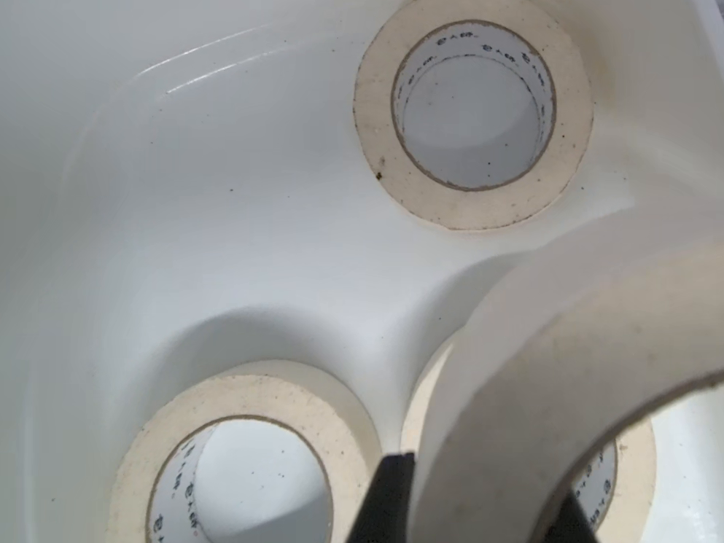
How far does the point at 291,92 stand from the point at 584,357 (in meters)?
0.252

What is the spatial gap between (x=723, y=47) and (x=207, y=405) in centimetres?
25.9

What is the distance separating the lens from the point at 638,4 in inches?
7.47

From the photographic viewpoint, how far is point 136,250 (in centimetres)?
29.5

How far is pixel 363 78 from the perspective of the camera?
235 mm

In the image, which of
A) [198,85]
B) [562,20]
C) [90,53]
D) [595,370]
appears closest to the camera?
[595,370]

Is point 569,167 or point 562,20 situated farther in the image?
point 562,20

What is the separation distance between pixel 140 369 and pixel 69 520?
6.4cm

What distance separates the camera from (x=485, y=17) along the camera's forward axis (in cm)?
22.5

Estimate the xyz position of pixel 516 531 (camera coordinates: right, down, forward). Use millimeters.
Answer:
(21, 32, 67)

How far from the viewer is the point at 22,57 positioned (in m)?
0.244

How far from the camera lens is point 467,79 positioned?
261 millimetres

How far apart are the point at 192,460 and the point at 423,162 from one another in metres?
0.183

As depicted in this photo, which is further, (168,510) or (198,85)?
(198,85)

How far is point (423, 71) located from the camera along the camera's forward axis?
0.262 metres

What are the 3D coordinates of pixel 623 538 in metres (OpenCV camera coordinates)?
(0.114, 0.108, 0.206)

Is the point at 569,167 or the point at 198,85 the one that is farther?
the point at 198,85

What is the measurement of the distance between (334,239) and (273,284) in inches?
1.51

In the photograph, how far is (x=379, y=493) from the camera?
0.088 metres

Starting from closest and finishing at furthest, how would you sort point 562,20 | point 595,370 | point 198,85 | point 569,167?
1. point 595,370
2. point 569,167
3. point 562,20
4. point 198,85

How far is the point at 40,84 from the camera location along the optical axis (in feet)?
0.844

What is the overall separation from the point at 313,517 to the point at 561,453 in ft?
0.771

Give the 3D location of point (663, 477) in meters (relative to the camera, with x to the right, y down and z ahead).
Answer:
(0.154, 0.099, 0.235)
